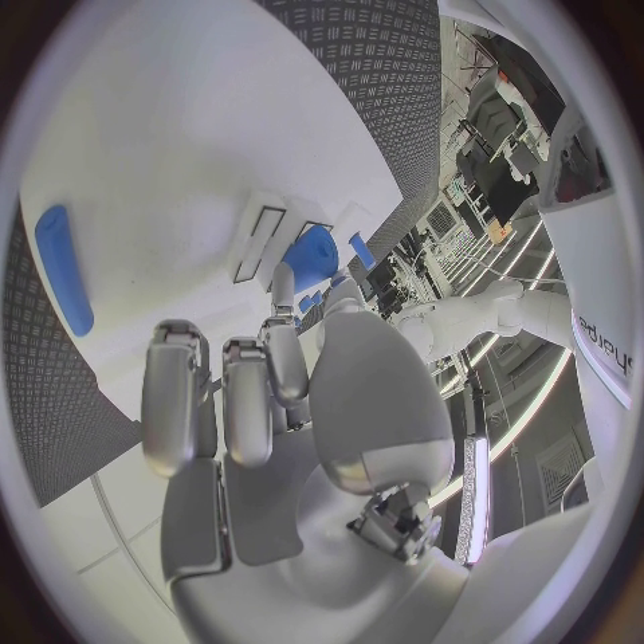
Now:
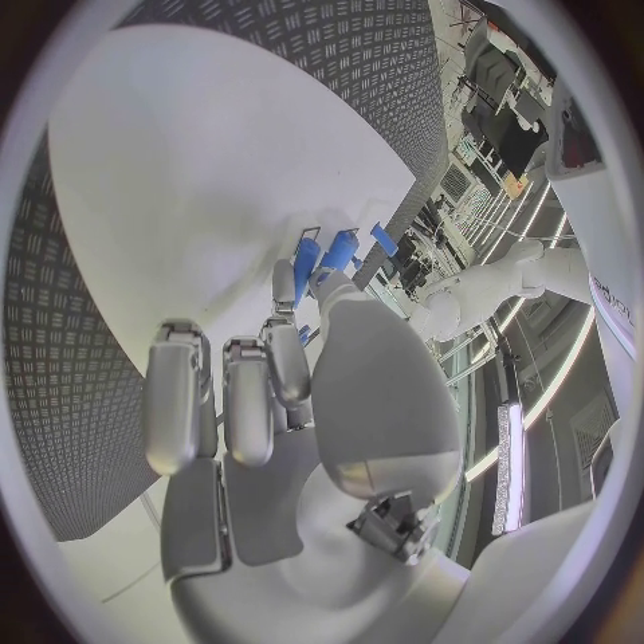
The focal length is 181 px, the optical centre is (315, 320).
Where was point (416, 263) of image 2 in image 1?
[394, 290]
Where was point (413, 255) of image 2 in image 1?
[393, 281]
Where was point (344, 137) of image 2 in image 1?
[331, 121]
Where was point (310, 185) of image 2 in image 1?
[287, 162]
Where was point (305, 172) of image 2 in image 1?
[282, 145]
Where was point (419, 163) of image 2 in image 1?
[408, 183]
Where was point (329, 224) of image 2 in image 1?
[305, 216]
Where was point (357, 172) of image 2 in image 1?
[342, 166]
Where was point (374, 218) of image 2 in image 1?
[355, 225]
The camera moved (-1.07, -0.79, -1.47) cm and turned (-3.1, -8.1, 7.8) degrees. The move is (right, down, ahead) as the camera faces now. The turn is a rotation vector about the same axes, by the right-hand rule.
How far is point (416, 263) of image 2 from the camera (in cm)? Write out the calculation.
Same point in image 1: (394, 290)
Lens distortion: too large to triangulate
Estimated depth ≈ 149.0 cm
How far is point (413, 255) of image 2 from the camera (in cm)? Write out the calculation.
Same point in image 1: (393, 281)
Lens distortion: too large to triangulate
Estimated depth ≈ 149.7 cm
